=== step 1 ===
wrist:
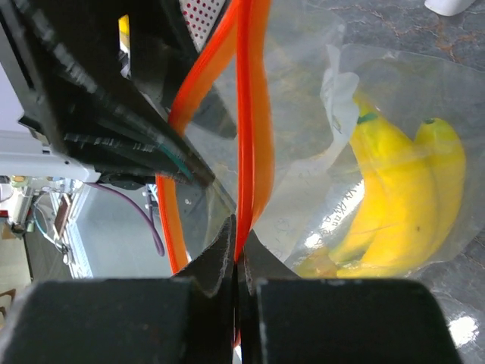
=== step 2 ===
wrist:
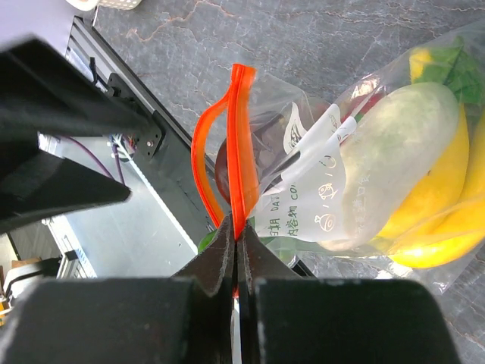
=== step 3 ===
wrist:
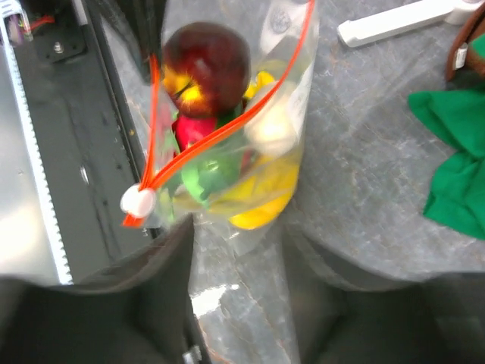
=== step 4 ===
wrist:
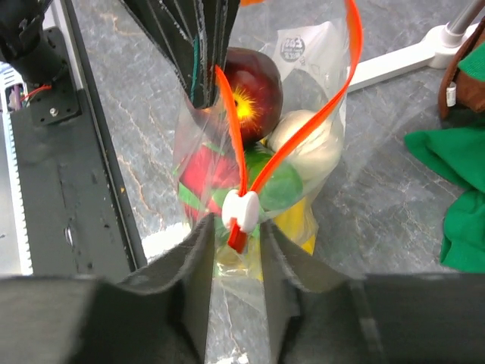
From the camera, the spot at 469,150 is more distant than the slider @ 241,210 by 0.224 m.
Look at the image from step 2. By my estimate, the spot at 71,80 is 0.173 m from the camera.
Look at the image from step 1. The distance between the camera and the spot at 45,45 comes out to 0.104 m.
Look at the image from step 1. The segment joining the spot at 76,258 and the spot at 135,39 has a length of 0.844 m.
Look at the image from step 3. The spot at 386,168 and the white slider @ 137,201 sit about 0.344 m from each other.
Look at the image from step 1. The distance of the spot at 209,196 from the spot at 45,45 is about 0.389 m.
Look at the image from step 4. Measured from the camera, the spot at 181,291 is 0.064 m away.
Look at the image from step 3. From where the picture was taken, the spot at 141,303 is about 0.066 m away.
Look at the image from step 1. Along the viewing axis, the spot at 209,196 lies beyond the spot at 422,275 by 0.206 m.
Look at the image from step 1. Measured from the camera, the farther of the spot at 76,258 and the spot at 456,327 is the spot at 76,258.
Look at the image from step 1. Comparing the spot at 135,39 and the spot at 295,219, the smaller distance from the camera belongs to the spot at 135,39.
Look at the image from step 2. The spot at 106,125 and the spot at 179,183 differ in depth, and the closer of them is the spot at 106,125.
